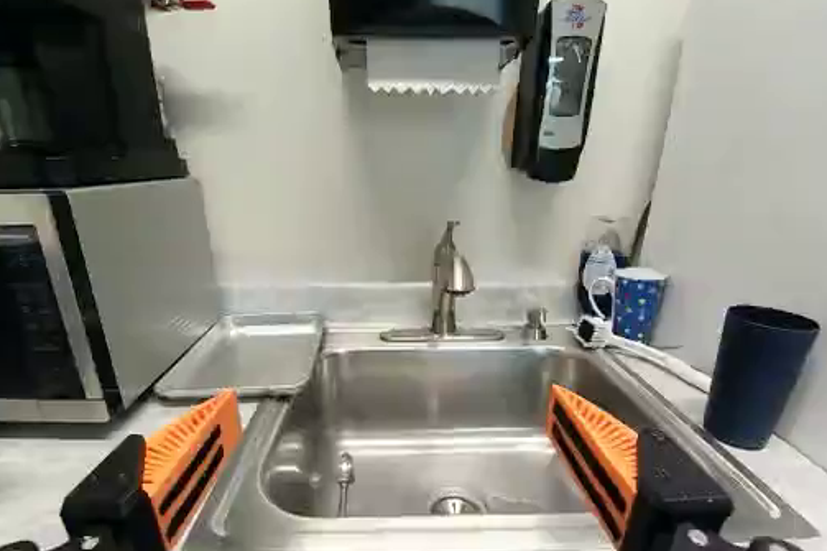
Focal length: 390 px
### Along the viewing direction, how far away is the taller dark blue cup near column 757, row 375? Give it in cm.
45.9 centimetres

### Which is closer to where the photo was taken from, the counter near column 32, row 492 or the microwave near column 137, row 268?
the counter

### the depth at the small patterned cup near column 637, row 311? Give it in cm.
74.5 centimetres

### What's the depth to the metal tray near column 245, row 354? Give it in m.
0.763 metres

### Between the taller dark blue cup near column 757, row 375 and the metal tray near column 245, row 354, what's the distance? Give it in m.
0.780 metres

